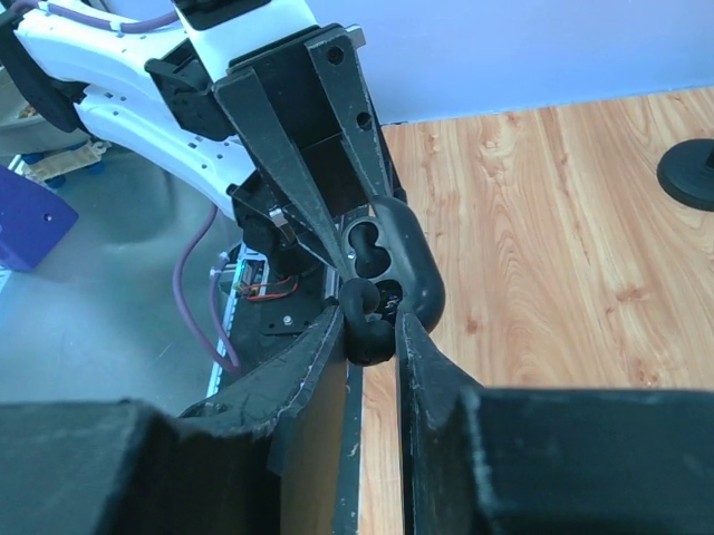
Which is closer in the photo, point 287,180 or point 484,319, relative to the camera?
point 287,180

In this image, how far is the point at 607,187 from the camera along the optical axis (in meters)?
0.565

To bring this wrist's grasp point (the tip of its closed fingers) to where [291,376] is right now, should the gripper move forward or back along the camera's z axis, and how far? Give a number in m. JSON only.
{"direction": "back", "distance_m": 0.057}

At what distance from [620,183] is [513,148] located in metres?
0.144

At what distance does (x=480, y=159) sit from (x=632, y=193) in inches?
7.61

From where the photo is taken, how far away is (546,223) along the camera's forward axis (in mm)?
555

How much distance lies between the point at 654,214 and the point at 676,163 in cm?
7.7

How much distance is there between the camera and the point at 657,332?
1.482 ft

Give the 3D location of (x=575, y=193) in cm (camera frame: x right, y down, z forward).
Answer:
(26.9, -9.2, 57.0)

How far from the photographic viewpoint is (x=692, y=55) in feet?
2.151

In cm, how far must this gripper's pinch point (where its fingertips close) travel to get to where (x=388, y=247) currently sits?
5.2

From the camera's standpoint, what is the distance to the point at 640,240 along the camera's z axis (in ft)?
1.686

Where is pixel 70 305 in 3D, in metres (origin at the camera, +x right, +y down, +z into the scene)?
(-0.364, 0.049, 0.634)

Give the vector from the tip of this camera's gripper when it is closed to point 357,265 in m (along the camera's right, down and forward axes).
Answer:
(-0.004, -0.018, 0.060)

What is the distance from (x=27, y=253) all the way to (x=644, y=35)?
0.903 m

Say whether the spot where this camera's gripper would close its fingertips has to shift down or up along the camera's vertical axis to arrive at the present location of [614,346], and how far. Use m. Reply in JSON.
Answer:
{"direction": "down", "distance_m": 0.060}

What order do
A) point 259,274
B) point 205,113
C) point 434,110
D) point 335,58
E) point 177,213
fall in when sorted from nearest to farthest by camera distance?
point 335,58
point 205,113
point 259,274
point 177,213
point 434,110

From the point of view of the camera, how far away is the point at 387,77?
2.358 feet

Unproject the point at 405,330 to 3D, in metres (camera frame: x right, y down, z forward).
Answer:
(0.012, 0.015, 0.117)

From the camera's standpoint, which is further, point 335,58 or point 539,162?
point 539,162

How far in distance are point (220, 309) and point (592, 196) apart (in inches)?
18.44

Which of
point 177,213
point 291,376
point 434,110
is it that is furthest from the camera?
point 434,110

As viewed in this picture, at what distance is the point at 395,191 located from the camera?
0.867 ft

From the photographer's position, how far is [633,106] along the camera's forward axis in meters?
0.634

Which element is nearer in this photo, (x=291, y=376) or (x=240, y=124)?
(x=291, y=376)

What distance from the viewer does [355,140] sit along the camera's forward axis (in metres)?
0.233

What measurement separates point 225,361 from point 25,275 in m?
0.361
